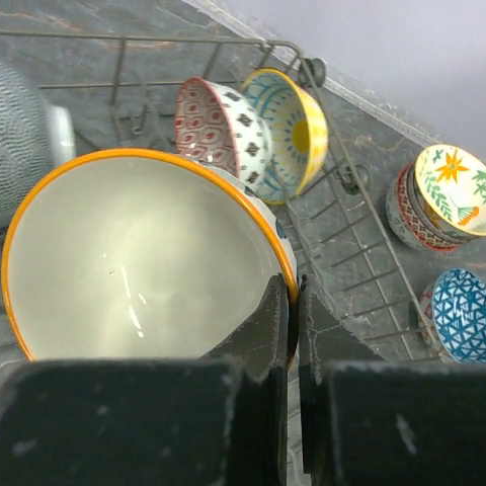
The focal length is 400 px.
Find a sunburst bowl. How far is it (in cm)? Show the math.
Location: (457, 184)
Edges: (438, 145), (482, 235)
Size in pixels = sqrt((482 - 438)^2 + (235 - 145)^2) = 100 px
Physical size: about 11.8 cm
Distance = focal length * physical size / size in pixels = 400 * 11.8 / 100 = 47.2 cm
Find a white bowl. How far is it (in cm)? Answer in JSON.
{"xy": [140, 257], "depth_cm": 17.4}
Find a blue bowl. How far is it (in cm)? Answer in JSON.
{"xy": [464, 306], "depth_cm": 49.8}
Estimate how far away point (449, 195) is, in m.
0.493
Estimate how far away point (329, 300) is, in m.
0.428
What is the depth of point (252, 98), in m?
0.388
